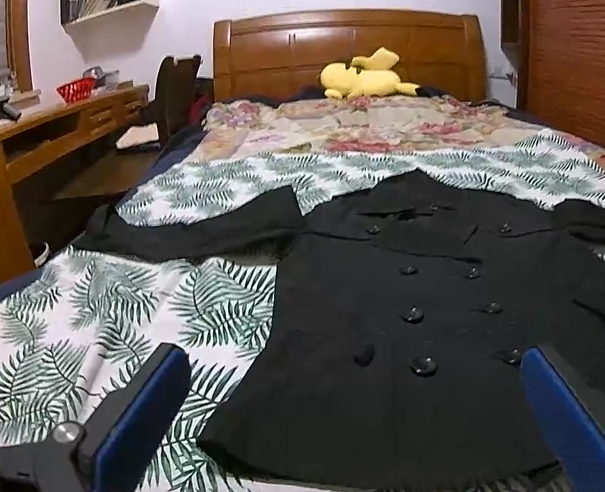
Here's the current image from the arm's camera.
How much distance lies between pixel (x=259, y=93) and pixel (x=43, y=407), point to point in cm? Number only. 186.6
What is the true 3D distance from pixel (x=223, y=468) to pixel (x=326, y=332) in cm? Number only. 19.1
What's the depth of pixel (x=223, y=468) in this frame in cm? Number only. 25.4
Can you estimate how far pixel (x=477, y=123) is from pixel (x=575, y=236) in cm? Number only. 105.6
How far away from the viewer does pixel (x=259, y=93) sit in cm? Number only. 192.4
Say whether pixel (x=326, y=332) is located less than 60 centimeters from the camera that shot this. Write 1 for yes and 0 for no. 1
Is the distance from the camera to pixel (x=43, y=407) greater than the distance to pixel (x=95, y=200)? Write 1 for yes and 0 for no. 0
Who is nearer to the camera, pixel (x=477, y=123) or pixel (x=575, y=236)? pixel (x=575, y=236)
